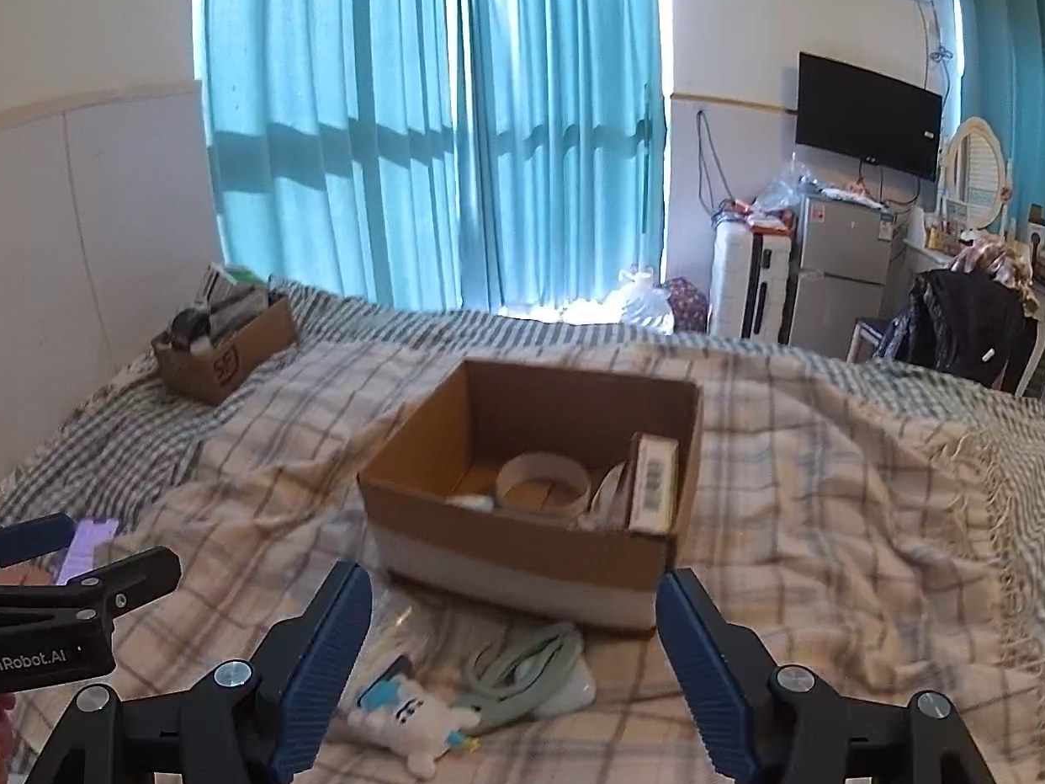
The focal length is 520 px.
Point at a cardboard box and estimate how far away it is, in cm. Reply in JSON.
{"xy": [490, 413], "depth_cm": 50.1}
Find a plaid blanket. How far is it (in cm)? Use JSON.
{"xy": [887, 546], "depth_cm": 37.3}
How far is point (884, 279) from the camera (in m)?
1.632
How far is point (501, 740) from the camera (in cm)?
27.6
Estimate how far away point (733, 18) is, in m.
1.529
